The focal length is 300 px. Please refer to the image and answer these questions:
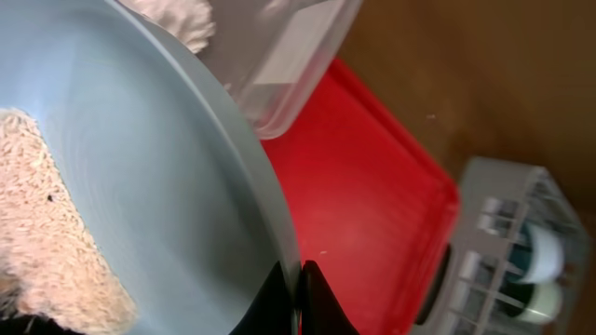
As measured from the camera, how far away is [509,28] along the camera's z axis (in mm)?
476

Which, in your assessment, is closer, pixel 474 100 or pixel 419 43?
pixel 419 43

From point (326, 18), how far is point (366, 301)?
0.38 metres

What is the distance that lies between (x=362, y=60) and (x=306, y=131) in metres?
0.12

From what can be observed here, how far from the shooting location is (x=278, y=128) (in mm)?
199

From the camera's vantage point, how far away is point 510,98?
1.978 feet

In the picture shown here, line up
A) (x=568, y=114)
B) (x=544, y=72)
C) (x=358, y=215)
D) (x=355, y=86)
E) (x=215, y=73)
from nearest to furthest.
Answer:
(x=215, y=73) < (x=355, y=86) < (x=358, y=215) < (x=544, y=72) < (x=568, y=114)

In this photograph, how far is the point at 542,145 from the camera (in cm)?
70.5

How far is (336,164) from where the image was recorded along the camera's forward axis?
1.200 feet

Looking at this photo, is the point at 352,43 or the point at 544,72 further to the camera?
the point at 544,72

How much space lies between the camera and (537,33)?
45.9 cm

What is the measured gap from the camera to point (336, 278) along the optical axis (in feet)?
1.30

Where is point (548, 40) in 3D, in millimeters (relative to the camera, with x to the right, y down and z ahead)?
(386, -198, 463)

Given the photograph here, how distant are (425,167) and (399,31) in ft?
0.66

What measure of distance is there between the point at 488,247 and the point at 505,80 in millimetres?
325

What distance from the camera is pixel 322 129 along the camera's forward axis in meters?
0.35

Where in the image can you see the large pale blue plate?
[140,177]

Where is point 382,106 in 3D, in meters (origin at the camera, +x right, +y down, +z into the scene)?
(0.105, -0.078, 0.381)
